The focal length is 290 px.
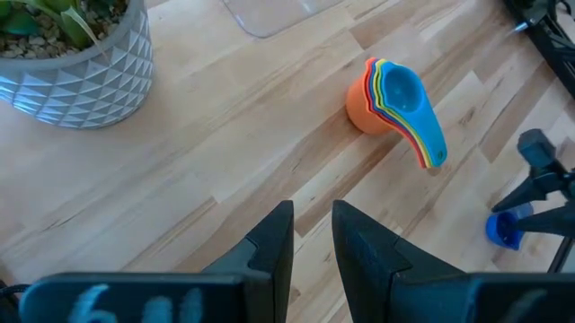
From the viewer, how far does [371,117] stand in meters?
0.34

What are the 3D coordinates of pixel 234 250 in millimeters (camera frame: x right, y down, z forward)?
(-13, 20, 67)

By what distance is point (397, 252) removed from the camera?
6.7 cm

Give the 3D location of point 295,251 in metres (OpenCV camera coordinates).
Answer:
(0.006, 0.098, 0.326)

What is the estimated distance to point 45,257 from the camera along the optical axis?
0.25 metres

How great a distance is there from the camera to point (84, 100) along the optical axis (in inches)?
8.50

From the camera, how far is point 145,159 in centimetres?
29.3

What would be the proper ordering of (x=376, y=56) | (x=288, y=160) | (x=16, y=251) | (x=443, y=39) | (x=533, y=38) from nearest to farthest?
(x=16, y=251) → (x=288, y=160) → (x=376, y=56) → (x=443, y=39) → (x=533, y=38)

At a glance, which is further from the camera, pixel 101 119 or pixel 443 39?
pixel 443 39

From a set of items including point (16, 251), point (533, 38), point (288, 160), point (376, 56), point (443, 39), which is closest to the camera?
point (16, 251)

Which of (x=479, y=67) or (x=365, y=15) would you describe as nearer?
(x=365, y=15)

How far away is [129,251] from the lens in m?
0.27

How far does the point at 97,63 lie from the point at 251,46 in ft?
0.68

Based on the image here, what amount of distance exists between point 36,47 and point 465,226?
0.50m

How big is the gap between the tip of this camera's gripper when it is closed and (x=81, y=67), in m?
0.18

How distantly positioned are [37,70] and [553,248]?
0.69 m

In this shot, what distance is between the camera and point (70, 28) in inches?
6.75

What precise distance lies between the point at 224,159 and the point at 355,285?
0.848 feet

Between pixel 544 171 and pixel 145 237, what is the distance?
0.45 m

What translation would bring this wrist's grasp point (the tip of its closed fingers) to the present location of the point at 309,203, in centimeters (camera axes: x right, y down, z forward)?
(1.4, 2.7, 23.4)

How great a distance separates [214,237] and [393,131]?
0.28m

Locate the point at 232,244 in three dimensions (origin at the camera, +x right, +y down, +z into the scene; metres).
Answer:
(-0.060, 0.084, 0.305)

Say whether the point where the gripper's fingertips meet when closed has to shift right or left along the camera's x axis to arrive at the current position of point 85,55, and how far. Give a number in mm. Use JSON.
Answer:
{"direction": "left", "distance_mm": 136}

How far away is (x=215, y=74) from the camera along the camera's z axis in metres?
0.34

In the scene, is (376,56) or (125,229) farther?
(376,56)

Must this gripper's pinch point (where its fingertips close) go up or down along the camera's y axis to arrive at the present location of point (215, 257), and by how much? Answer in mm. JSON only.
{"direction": "down", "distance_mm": 76}

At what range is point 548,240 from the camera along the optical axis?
1.558ft
